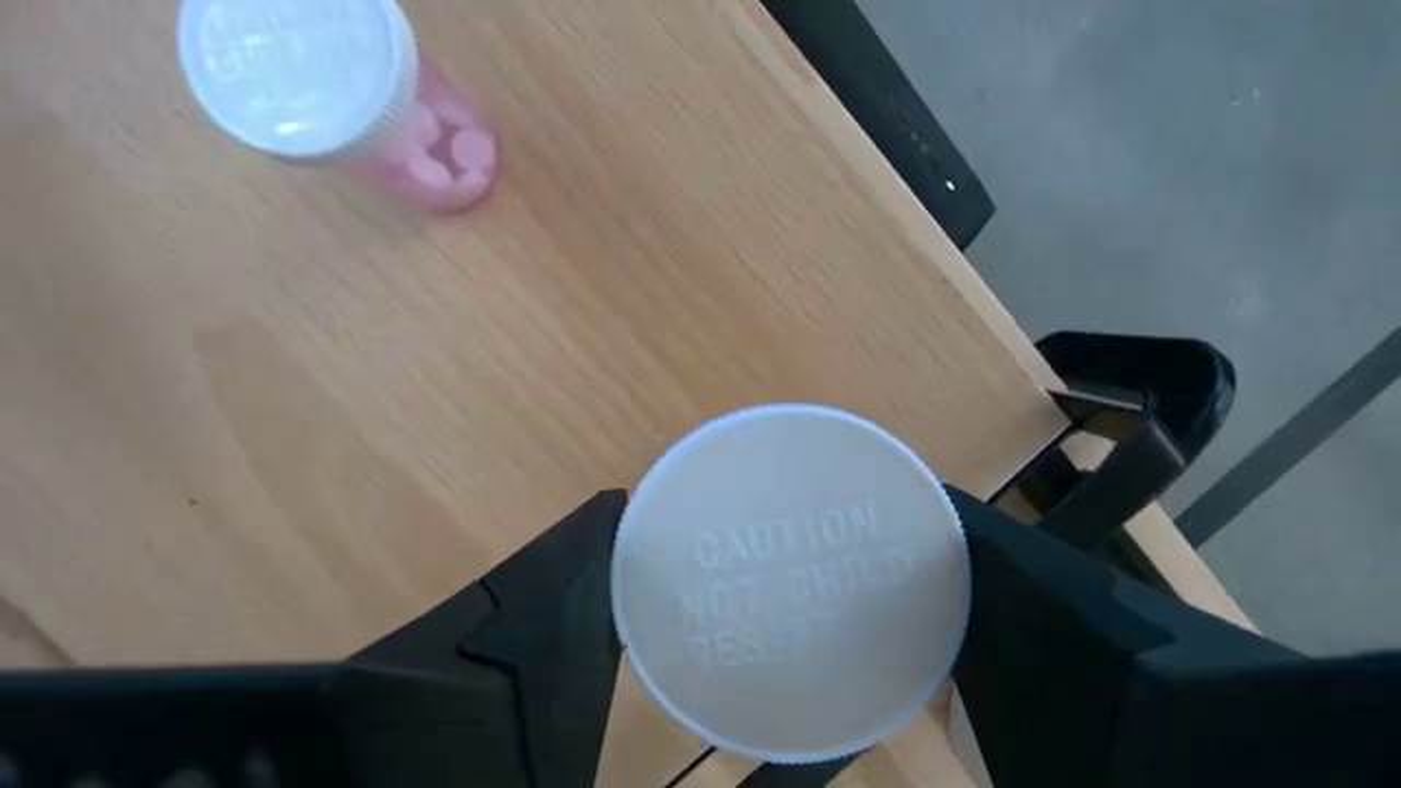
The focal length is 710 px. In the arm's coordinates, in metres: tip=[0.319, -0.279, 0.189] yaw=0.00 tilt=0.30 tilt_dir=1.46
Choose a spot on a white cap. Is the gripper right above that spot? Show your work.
White cap: at (791, 574)
Spot straight below the gripper: (784, 515)
Error right in the image ≈ -0.002 m
Error up in the image ≈ -0.002 m
Image right, in the arm's axes = (cos(yaw), sin(yaw)) = (cos(0.00), sin(0.00)) = (1.000, 0.000)
Image up, in the arm's axes = (-sin(yaw), cos(yaw)) = (0.000, 1.000)
Move = error right × image right + error up × image up = -0.002 × (1.000, 0.000) + (-0.002) × (0.000, 1.000) = (-0.002, -0.002) m
New position = tip + move = (0.319, -0.279) + (-0.002, -0.002) = (0.317, -0.281) m
Distance to move = √((-0.002)² + (-0.002)²) = 0.003 m
Lined up (within 0.02 m)? 0.003 < 0.02, so yes
